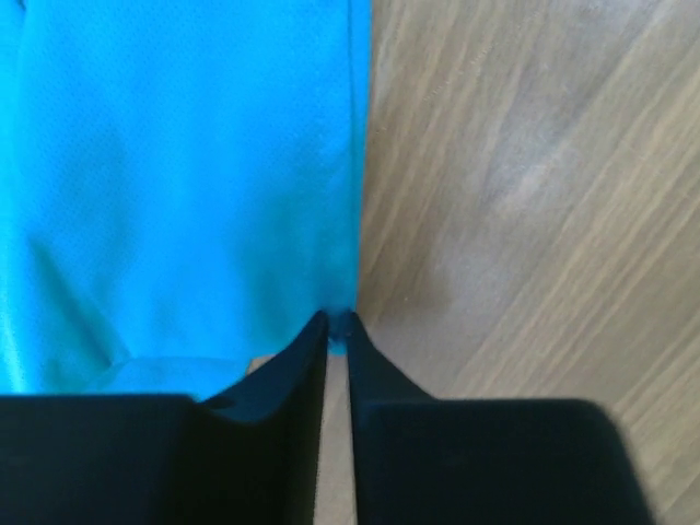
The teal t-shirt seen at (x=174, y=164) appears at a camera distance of 12.6 cm.
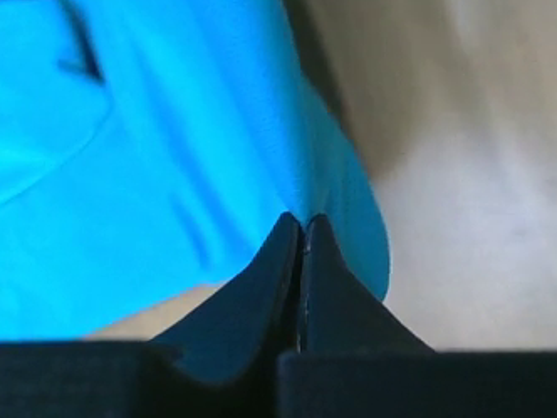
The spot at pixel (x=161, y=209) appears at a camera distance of 28.6 cm.
